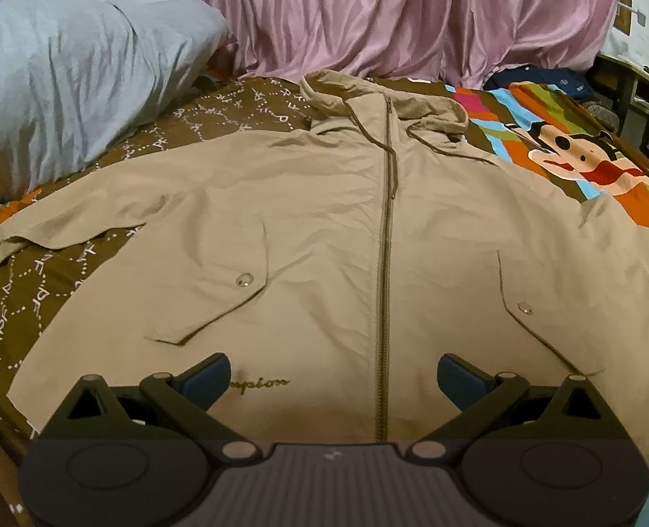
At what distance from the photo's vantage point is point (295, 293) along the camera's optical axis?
234 mm

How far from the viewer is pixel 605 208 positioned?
1.074 feet

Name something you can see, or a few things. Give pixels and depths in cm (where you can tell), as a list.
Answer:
- pink curtain [397,19]: 82.2 cm
- tan hooded jacket [322,237]: 29.3 cm
- grey pillow [70,85]

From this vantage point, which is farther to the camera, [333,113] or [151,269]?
[333,113]

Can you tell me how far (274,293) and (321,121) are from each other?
14.05 inches

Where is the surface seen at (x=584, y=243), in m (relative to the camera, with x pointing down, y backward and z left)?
(-0.025, -0.258, -0.270)

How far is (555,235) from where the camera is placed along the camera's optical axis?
0.905ft

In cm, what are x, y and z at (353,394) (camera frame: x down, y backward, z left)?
(7.2, -16.8, -1.6)

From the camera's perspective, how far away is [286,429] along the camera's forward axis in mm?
154

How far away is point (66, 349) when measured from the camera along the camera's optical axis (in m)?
0.189

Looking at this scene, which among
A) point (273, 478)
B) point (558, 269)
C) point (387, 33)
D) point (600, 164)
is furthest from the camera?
point (387, 33)

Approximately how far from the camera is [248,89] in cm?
75.3

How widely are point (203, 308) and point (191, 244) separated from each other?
90 millimetres

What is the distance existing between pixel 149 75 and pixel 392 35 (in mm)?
749

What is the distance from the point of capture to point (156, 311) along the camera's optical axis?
22.8 centimetres

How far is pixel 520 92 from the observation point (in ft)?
2.514

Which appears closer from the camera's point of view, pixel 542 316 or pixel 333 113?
pixel 542 316

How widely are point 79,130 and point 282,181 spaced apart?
1.593 feet
